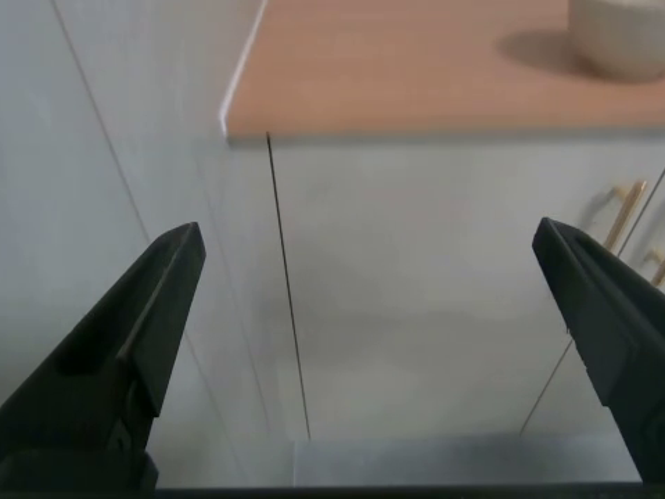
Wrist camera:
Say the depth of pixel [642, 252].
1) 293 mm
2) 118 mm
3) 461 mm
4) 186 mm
3
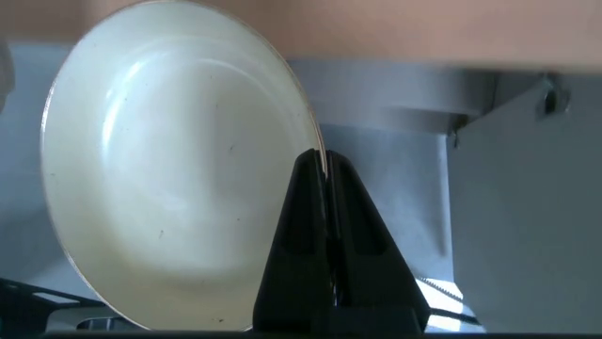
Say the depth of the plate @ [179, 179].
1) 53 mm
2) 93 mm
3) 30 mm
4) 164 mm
4
